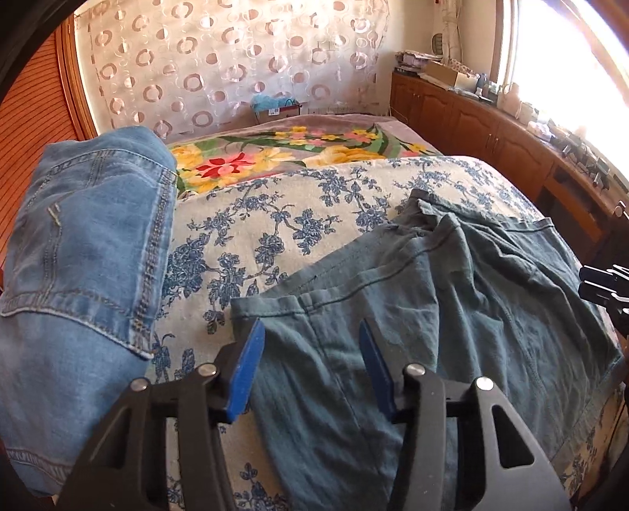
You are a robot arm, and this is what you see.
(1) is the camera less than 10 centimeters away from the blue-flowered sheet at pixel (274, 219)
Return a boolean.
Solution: false
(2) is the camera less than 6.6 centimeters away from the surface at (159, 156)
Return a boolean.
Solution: false
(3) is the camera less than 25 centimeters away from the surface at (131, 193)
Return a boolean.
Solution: true
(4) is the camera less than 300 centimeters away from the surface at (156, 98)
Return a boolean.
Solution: true
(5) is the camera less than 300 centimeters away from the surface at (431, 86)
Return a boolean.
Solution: true
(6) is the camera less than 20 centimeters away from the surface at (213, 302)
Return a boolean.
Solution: true
